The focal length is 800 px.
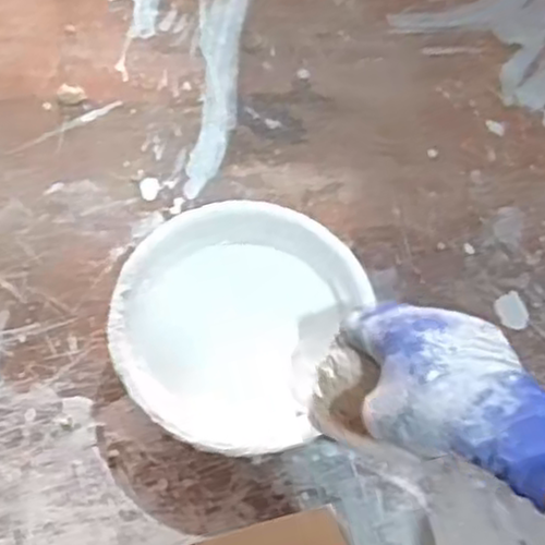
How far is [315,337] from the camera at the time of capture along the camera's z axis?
1.801 ft

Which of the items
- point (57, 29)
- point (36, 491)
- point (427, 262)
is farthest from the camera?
point (57, 29)

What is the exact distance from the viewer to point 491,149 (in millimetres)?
658

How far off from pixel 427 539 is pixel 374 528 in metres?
0.036

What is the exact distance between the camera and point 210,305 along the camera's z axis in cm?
54.1

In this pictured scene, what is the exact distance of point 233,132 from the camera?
0.651m

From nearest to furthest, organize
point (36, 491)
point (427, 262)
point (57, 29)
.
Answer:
point (36, 491) → point (427, 262) → point (57, 29)

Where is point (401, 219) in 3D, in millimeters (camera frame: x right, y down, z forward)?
(99, -40, 626)

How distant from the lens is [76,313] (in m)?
0.578

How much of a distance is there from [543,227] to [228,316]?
10.41 inches

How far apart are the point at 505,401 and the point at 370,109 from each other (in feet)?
1.153

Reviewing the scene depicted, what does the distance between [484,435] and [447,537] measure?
186mm

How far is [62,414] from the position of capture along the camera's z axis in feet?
1.785

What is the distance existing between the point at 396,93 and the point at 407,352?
0.333 m

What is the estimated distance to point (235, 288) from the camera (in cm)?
54.7

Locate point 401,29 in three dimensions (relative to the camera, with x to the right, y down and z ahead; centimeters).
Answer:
(11.1, -20.8, 70.8)

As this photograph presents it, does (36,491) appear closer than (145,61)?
Yes

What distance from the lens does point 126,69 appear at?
666 millimetres

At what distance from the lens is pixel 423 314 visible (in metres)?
0.431

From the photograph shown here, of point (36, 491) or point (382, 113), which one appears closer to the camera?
point (36, 491)

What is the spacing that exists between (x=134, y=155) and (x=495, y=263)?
0.293 meters

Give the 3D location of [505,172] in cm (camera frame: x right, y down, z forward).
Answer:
(18.5, -7.8, 65.0)
